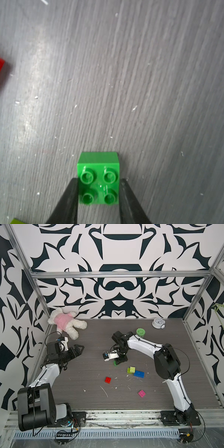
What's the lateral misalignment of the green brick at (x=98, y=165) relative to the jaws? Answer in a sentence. Seen from the wrist camera, the green brick at (x=98, y=165) is offset from the fingertips by 0.5 cm left.
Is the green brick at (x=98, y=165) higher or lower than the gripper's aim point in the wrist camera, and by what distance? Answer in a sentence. In the end effector frame, the vertical misalignment between the approach axis and the green brick at (x=98, y=165) is 1.7 cm up.
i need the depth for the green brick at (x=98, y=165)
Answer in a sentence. The green brick at (x=98, y=165) lies at roughly 8.9 cm from the camera.
